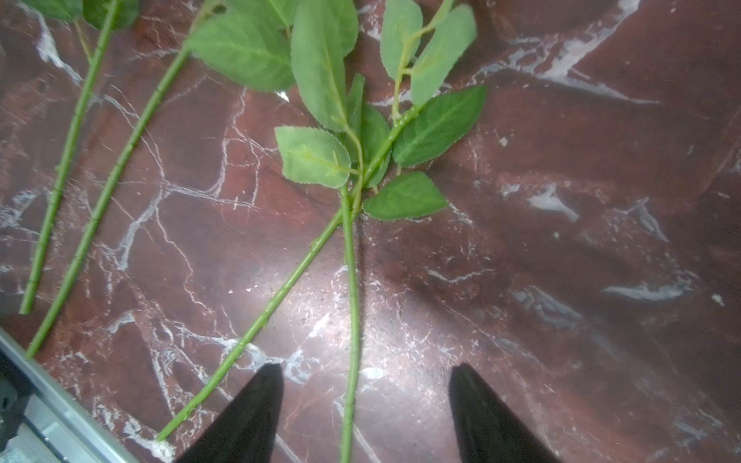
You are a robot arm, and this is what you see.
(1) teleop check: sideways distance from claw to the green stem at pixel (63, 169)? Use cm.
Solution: 26.5 to the left
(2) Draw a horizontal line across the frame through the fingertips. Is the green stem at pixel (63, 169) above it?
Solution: yes
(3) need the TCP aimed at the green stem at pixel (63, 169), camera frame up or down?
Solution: up
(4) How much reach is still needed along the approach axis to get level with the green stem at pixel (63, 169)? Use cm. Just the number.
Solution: 16.0
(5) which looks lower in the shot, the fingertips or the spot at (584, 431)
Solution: the spot at (584, 431)
